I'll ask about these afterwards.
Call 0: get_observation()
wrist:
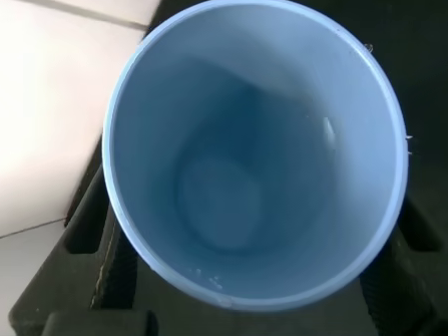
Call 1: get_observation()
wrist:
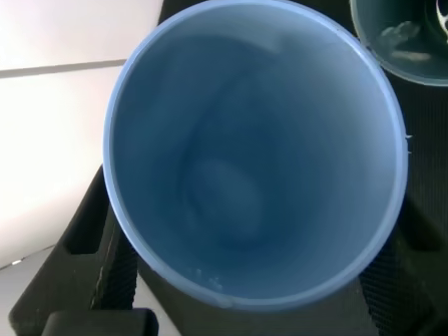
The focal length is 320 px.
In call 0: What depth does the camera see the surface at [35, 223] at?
56.1 cm.
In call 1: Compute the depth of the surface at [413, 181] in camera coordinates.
21.9 cm.
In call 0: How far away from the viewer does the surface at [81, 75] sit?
39.5 cm.
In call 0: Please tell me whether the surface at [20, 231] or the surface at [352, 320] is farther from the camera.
The surface at [20, 231].
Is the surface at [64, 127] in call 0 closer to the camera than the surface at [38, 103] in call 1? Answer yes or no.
No.
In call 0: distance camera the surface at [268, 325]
36.4 cm.
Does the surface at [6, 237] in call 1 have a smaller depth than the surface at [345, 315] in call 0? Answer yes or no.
No.
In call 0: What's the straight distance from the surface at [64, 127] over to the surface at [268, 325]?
36.4 cm.
